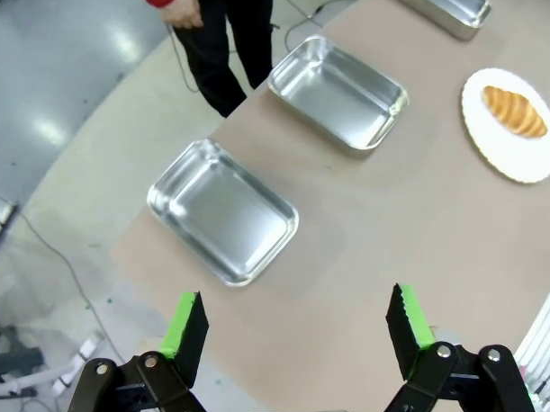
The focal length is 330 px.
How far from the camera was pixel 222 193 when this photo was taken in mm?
469

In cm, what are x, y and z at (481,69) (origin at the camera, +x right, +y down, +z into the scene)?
(38.5, -25.7, 48.9)

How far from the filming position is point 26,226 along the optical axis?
1.46 meters

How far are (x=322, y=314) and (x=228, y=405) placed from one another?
1090 mm

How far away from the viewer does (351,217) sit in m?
0.45

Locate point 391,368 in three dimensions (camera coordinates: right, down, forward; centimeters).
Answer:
(16.2, 22.6, 39.7)

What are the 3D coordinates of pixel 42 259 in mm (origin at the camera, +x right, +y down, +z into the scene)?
(-1229, 278, 1407)

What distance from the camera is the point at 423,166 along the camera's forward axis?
18.01 inches

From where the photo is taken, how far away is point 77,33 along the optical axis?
1.75 meters

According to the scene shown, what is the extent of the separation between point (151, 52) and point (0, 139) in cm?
123.7

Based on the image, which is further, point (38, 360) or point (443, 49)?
point (38, 360)

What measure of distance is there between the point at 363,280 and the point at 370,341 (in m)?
0.09

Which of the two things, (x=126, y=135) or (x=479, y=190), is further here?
(x=126, y=135)

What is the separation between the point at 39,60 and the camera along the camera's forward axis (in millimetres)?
1742

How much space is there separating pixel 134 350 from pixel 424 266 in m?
1.33

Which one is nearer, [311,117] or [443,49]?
[311,117]

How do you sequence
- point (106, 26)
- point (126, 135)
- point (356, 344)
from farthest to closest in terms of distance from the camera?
1. point (106, 26)
2. point (126, 135)
3. point (356, 344)

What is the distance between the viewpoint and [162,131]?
1.50m

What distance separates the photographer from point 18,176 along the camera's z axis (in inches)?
60.50

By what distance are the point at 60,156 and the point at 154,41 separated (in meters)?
0.84

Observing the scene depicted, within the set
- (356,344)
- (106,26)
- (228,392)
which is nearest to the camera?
(356,344)

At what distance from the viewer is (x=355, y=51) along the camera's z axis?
20.01 inches

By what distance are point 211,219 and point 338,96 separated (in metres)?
0.27
